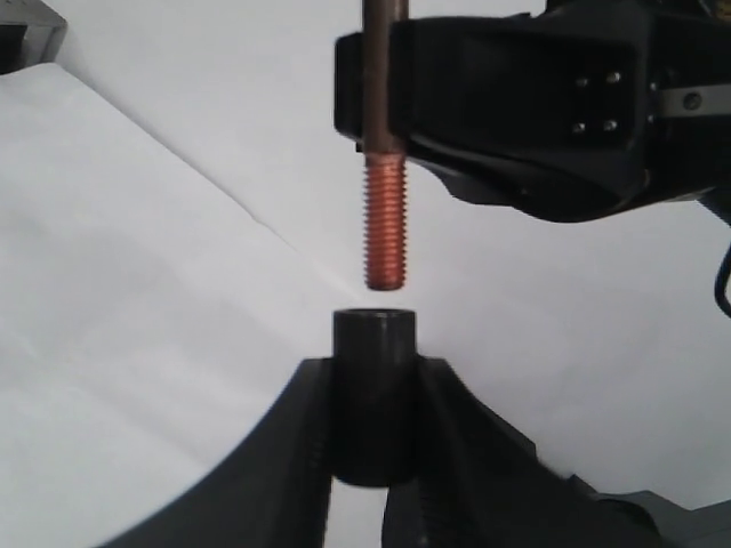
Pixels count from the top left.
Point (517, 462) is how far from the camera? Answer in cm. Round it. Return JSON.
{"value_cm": 8}
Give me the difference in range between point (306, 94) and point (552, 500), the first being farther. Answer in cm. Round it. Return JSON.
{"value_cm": 57}
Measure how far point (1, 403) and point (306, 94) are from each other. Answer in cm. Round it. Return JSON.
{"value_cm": 42}
